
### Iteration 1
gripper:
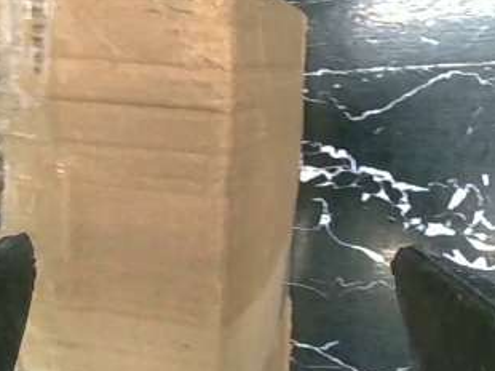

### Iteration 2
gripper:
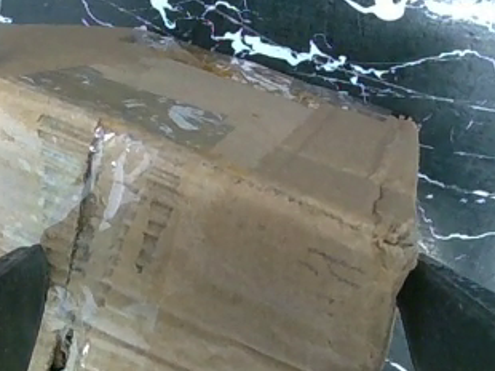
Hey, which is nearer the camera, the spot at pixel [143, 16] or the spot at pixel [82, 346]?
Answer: The spot at pixel [82, 346]
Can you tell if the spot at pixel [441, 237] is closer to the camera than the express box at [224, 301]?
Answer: No
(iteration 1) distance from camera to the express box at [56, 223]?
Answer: 183 mm
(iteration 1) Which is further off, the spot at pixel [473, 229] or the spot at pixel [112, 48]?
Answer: The spot at pixel [473, 229]
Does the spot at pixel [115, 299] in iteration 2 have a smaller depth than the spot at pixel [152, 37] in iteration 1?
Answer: Yes
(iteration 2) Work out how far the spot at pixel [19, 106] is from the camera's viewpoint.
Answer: 134 mm
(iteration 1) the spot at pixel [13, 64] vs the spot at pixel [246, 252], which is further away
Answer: The spot at pixel [246, 252]
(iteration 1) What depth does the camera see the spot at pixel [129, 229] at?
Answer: 180 mm
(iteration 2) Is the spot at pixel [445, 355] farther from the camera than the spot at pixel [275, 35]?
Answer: No
